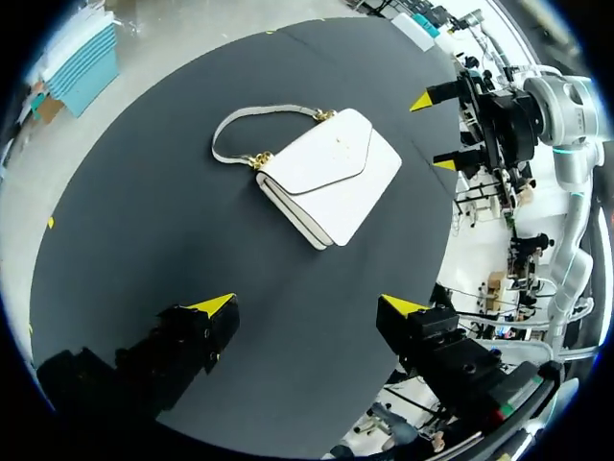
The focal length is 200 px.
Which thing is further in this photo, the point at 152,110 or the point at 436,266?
the point at 436,266

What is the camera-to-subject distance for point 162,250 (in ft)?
0.683

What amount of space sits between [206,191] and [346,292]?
0.831ft

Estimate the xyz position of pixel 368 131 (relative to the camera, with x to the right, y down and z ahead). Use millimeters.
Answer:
(101, -158, 293)

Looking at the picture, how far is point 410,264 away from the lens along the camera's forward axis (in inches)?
14.74

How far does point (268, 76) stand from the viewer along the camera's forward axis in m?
0.295

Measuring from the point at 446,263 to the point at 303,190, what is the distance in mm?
2165

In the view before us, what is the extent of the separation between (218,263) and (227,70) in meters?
0.333

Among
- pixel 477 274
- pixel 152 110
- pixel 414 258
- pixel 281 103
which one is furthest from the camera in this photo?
pixel 477 274

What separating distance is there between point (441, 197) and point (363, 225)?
1.031ft

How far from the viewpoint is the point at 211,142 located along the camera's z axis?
0.248m

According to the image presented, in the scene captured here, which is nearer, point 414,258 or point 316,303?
point 316,303

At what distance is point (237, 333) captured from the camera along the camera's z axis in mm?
234

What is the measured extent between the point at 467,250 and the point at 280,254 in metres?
2.785

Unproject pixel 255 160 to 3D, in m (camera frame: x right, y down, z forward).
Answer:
(-0.072, -0.095, 0.268)

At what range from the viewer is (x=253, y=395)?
22.3 cm

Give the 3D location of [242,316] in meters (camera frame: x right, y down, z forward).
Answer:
(-0.085, 0.115, 0.240)

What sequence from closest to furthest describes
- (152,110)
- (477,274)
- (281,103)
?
(152,110), (281,103), (477,274)

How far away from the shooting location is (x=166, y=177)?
0.715 feet

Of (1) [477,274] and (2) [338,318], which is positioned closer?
(2) [338,318]

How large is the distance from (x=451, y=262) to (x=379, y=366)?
2079mm

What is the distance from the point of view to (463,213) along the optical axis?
6.836 ft

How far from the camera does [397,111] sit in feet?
1.432
